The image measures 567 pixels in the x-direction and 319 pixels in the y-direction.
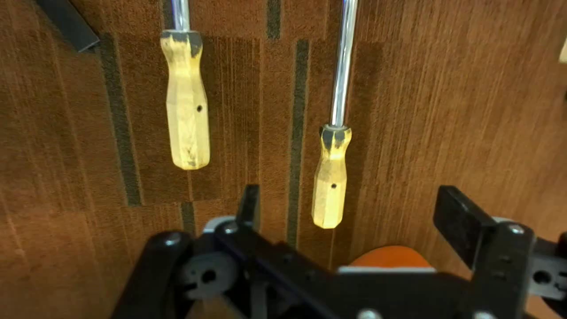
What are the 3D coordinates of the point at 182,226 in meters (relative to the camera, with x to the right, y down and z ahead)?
(-0.417, 0.268, 1.312)

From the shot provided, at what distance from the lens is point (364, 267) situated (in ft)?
5.252

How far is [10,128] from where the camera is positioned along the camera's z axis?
1010 millimetres

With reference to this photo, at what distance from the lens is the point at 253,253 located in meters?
0.096

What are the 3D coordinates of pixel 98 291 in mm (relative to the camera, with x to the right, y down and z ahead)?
(-780, 546, 1349)

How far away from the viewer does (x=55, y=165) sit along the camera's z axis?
1.089 metres

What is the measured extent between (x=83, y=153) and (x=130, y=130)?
0.575 ft

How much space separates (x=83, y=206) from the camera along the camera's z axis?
1172 mm

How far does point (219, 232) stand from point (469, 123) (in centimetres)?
163.9

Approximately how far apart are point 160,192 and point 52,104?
443mm

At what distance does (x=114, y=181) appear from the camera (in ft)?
3.802

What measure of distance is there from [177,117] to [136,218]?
1.104m

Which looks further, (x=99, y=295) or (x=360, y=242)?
(x=360, y=242)

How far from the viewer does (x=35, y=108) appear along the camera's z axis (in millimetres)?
1002

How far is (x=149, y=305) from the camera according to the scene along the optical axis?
81mm

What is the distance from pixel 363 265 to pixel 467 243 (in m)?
1.585

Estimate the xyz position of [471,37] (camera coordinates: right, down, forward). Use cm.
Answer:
(73.3, -48.5, 128.9)

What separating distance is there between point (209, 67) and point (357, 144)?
26.73 inches

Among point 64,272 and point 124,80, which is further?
point 64,272

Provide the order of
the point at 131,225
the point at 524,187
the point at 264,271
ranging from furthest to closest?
the point at 524,187 → the point at 131,225 → the point at 264,271

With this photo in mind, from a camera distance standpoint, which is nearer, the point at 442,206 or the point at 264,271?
the point at 264,271

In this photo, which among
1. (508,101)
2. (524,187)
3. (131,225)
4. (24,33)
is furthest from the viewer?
(524,187)

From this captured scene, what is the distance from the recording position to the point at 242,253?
0.331 ft
